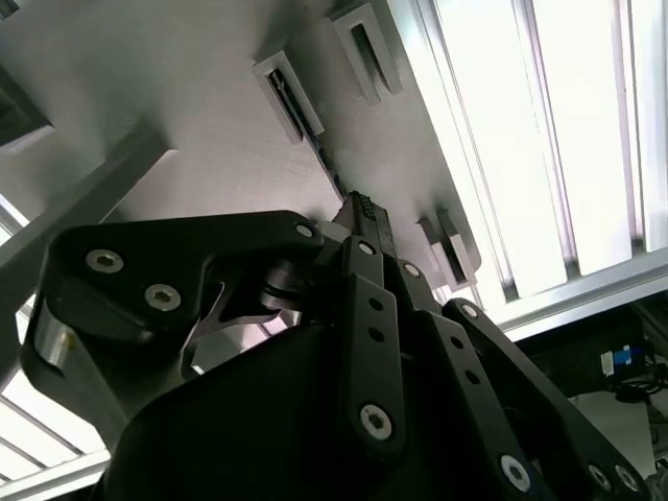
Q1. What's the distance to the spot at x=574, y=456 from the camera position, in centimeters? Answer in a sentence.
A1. The spot at x=574, y=456 sits 8.2 centimeters from the camera.

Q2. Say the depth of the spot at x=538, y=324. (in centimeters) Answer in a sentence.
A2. The camera sees the spot at x=538, y=324 at a depth of 27.7 centimeters.

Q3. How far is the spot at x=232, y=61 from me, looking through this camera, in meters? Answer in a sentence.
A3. In this image, the depth of the spot at x=232, y=61 is roughly 0.179 meters.

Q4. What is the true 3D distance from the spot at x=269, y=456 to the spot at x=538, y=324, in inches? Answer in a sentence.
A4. Going straight from the spot at x=269, y=456 to the spot at x=538, y=324 covers 10.3 inches.

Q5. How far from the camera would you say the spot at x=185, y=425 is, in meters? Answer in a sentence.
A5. From where the picture was taken, the spot at x=185, y=425 is about 0.059 meters away.

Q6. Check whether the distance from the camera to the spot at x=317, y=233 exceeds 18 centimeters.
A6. nope

